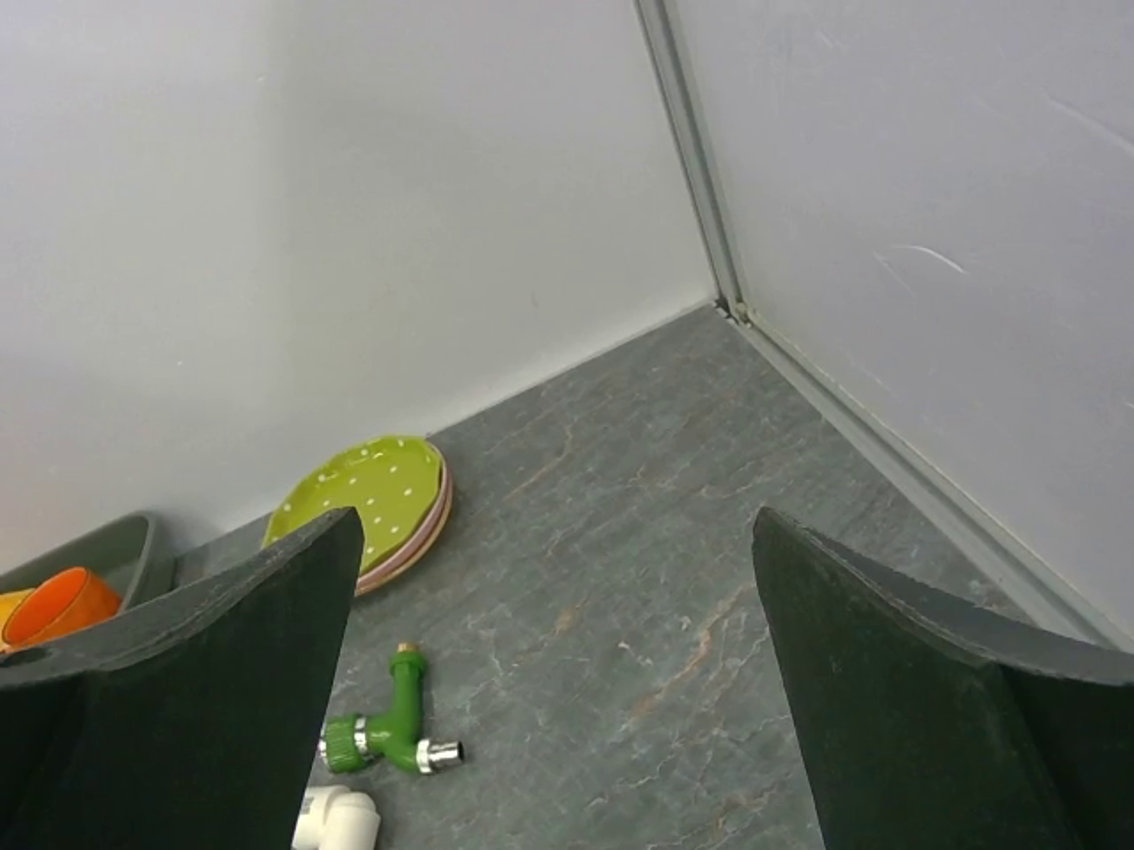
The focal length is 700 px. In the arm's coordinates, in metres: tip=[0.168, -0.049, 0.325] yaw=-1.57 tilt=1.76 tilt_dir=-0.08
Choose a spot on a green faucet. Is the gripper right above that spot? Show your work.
Green faucet: pixel (392, 718)
Going straight down, the gripper lands: below the image
Error right in the image ≈ -0.248 m
Error up in the image ≈ 0.160 m
Image right, in the arm's axes = (cos(yaw), sin(yaw)) = (cos(-1.57), sin(-1.57)) = (0.001, -1.000)
Image up, in the arm's axes = (-sin(yaw), cos(yaw)) = (1.000, 0.001)
Move = error right × image right + error up × image up = -0.248 × (0.001, -1.000) + 0.160 × (1.000, 0.001) = (0.160, 0.248) m
Goal = tip + move = (0.168, -0.049) + (0.160, 0.248) = (0.328, 0.199) m
Distance to move = √(0.160² + 0.248²) = 0.295 m
Lined up (within 0.02 m)? 0.295 ≥ 0.02, so no
